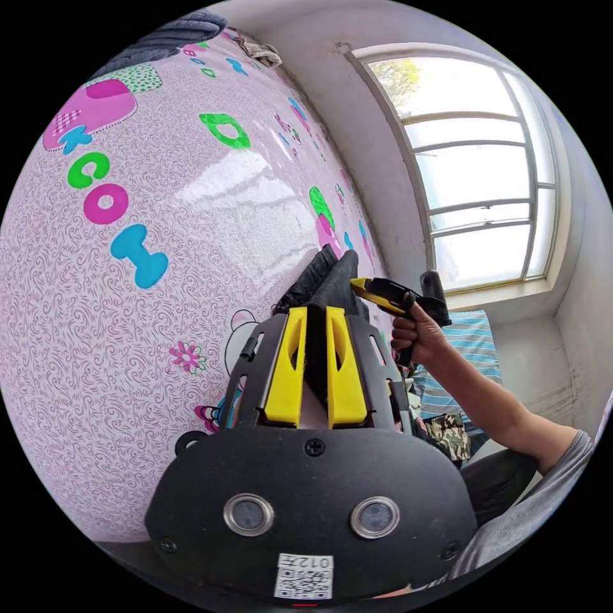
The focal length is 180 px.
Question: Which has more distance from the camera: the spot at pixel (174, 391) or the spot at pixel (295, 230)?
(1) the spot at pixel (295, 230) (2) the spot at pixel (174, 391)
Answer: 1

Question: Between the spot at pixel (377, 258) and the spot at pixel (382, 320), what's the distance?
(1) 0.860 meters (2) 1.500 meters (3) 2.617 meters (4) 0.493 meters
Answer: 4

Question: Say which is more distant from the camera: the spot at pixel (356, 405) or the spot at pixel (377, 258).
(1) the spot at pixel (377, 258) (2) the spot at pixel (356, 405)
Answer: 1

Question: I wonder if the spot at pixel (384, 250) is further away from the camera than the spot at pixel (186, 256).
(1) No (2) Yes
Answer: 2

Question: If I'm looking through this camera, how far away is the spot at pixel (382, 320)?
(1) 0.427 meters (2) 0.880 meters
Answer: 2

